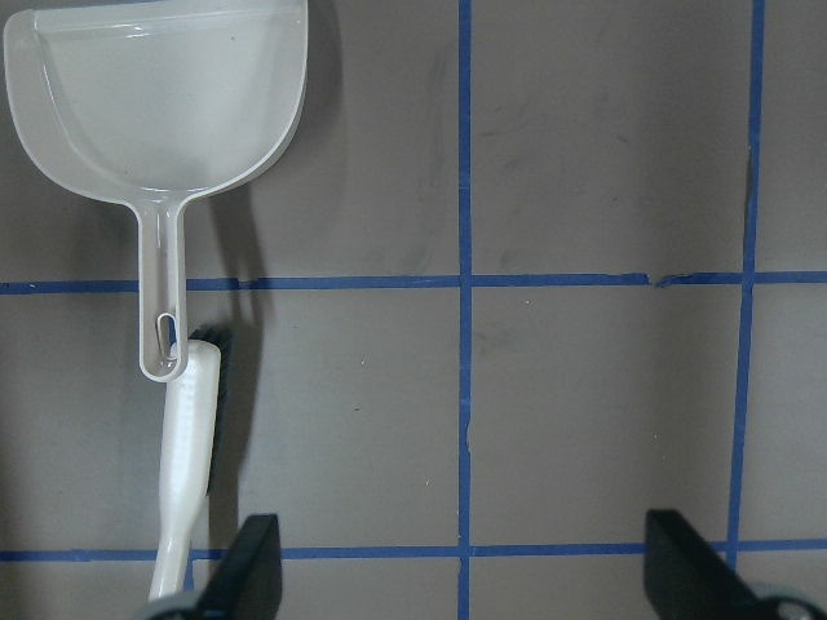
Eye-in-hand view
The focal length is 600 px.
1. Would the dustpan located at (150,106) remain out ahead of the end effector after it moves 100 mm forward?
Yes.
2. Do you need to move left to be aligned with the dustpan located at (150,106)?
Yes.
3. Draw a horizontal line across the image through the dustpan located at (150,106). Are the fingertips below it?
Yes.
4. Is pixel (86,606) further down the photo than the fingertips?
Yes.
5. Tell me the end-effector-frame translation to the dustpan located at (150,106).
Left 227 mm; up 188 mm; forward 337 mm.
